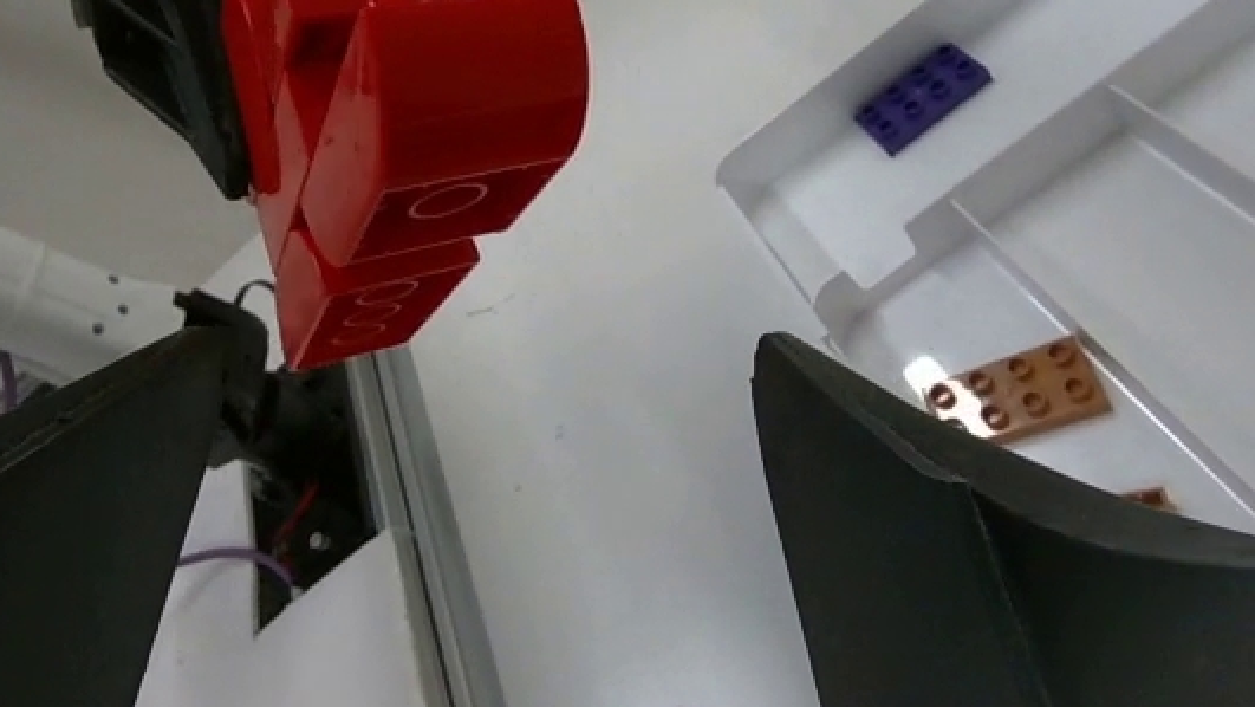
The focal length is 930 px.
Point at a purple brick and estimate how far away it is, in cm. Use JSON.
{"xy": [948, 76], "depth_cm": 48.0}
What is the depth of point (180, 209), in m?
0.853
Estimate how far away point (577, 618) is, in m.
0.463
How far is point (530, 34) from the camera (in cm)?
12.8
